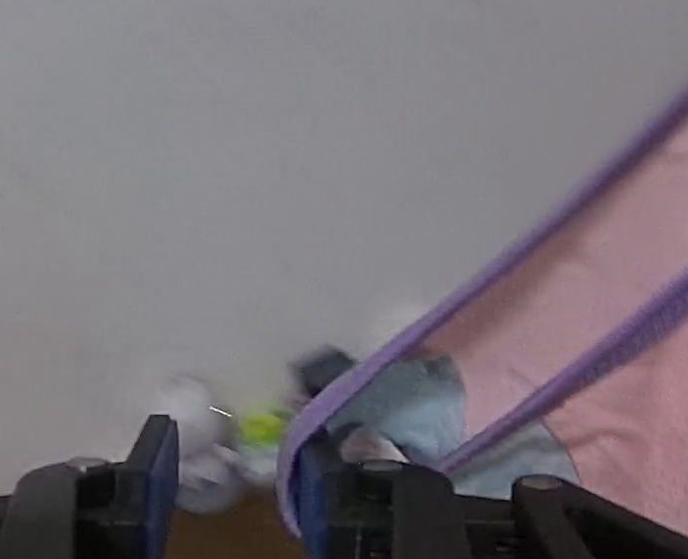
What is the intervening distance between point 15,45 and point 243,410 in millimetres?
456

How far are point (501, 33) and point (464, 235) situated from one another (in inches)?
8.76

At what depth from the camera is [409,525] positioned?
9.0 centimetres

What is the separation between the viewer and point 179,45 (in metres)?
0.64

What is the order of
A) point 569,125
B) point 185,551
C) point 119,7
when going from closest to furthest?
point 119,7 < point 185,551 < point 569,125

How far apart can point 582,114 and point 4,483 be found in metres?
0.78

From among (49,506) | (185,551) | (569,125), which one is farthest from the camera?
(569,125)

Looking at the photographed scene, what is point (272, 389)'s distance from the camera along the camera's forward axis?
808 mm

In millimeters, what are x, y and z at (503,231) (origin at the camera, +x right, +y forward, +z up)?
(181, 819, 53)

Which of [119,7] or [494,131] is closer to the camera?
[119,7]

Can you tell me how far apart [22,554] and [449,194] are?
2.407ft

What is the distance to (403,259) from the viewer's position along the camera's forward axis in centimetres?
79.5

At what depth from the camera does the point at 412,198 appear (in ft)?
2.53

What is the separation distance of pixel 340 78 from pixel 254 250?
19.3cm

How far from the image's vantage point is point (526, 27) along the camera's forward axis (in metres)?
0.73

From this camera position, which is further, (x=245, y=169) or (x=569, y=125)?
(x=569, y=125)

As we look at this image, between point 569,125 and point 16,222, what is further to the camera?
point 569,125

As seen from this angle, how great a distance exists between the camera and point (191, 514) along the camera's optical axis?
74.9cm

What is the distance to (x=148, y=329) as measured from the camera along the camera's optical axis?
73.6 centimetres

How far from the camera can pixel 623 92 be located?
801 millimetres

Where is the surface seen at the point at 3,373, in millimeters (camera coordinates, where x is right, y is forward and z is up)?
(-351, 704, -100)

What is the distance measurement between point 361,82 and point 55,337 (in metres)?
0.40

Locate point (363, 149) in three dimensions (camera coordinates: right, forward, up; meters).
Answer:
(0.021, 0.732, 0.130)
